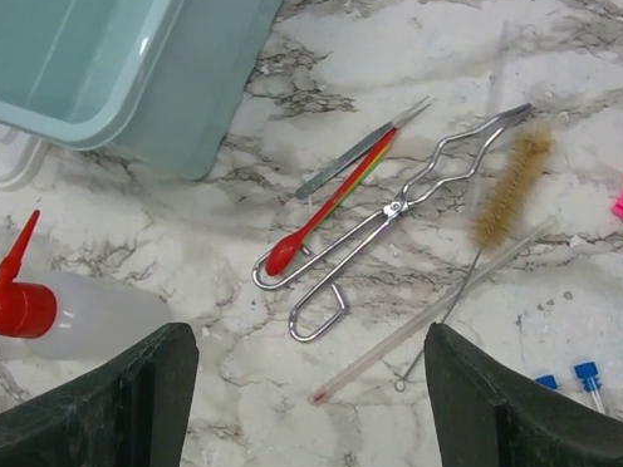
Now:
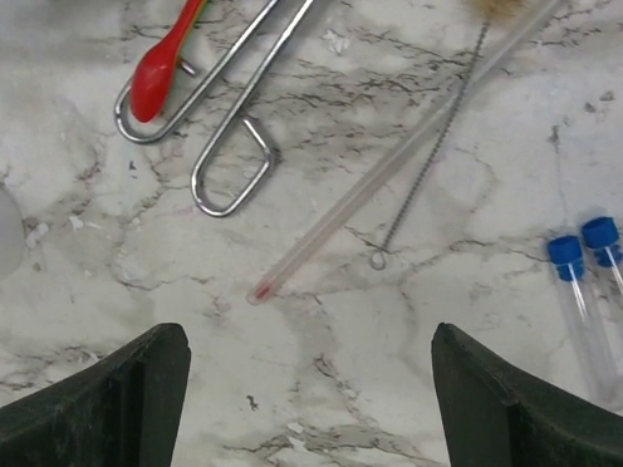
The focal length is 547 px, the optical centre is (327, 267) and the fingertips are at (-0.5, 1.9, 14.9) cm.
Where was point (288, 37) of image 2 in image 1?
[367, 243]
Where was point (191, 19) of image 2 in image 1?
[313, 225]
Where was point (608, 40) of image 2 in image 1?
[550, 271]
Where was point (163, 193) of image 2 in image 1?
[269, 322]
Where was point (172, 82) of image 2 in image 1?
[293, 257]
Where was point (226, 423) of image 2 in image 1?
out of view
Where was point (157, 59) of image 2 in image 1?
[288, 243]
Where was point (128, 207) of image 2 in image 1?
[243, 328]
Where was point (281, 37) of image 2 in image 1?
[363, 242]
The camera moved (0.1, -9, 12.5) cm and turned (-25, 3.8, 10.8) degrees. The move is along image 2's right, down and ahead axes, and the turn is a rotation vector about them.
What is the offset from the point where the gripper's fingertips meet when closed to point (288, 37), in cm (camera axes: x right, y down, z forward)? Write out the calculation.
In image 1: (367, 243)
Lens distortion: small
Without the rotation = (367, 243) rotated by (25, -3.8, -10.8) degrees = (302, -21)
Shift in y = -21 - 37 = -58 px
Pixels from centre = -21 - 267 = -288 px
Depth = (focal length · move down - pixels from centre · move ahead) / shift = (547 · (-9) - (-288) · 12.5) / (-58) = (-4923 - (-3600)) / (-58) = -1323 / (-58) = 22.8 cm
Right of the camera = (x - centre x) · depth / focal length = (288 - 327) · 22.8 / 547 = -1.6 cm
Down from the camera = (y - centre y) · depth / focal length = (37 - 267) · 22.8 / 547 = -9.6 cm
Offset = (right, down, depth) - fingertips = (-1.6, -9.6, 22.8) - (-0.5, 1.9, 14.9) = (-1.1, -11.5, 7.9) cm
Would the fingertips close on that exact spot? no
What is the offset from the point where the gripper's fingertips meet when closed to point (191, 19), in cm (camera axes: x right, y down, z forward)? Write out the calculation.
In image 1: (313, 225)
Lens distortion: small
Without the rotation = (313, 225) rotated by (25, -3.8, -10.8) degrees = (238, -32)
Shift in y = -32 - 19 = -51 px
Pixels from centre = -32 - 267 = -299 px
Depth = (focal length · move down - pixels from centre · move ahead) / shift = (547 · (-9) - (-299) · 12.5) / (-51) = (-4923 - (-3737.5)) / (-51) = -1185.5 / (-51) = 23.2 cm
Right of the camera = (x - centre x) · depth / focal length = (191 - 327) · 23.2 / 547 = -5.8 cm
Down from the camera = (y - centre y) · depth / focal length = (19 - 267) · 23.2 / 547 = -10.5 cm
Offset = (right, down, depth) - fingertips = (-5.8, -10.5, 23.2) - (-0.5, 1.9, 14.9) = (-5.3, -12.4, 8.3) cm
Would the fingertips close on that exact spot? no
